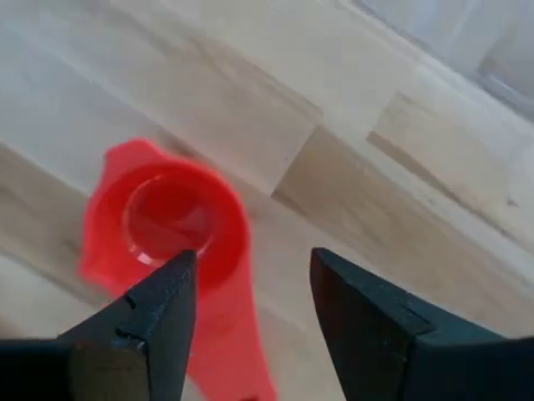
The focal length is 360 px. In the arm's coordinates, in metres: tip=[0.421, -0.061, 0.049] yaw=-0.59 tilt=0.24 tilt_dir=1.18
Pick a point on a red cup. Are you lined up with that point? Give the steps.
Red cup: at (166, 209)
Where the gripper would land: (255, 243)
Gap right in the image ≈ -0.037 m
Gap up in the image ≈ 0.010 m
Image right, in the arm's axes = (cos(yaw), sin(yaw)) = (cos(-0.59), sin(-0.59)) = (0.831, -0.556)
Image up, in the arm's axes = (-sin(yaw), cos(yaw)) = (0.556, 0.831)
Move = gap right * image right + gap up * image up = -0.037 * (0.831, -0.556) + 0.010 * (0.556, 0.831) = (-0.025, 0.029) m
Goal = tip + move = (0.421, -0.061) + (-0.025, 0.029) = (0.396, -0.032) m
Distance to move = sqrt((-0.025)^2 + 0.029^2) = 0.038 m
Lined up (within 0.02 m)? 0.038 >= 0.02, so no
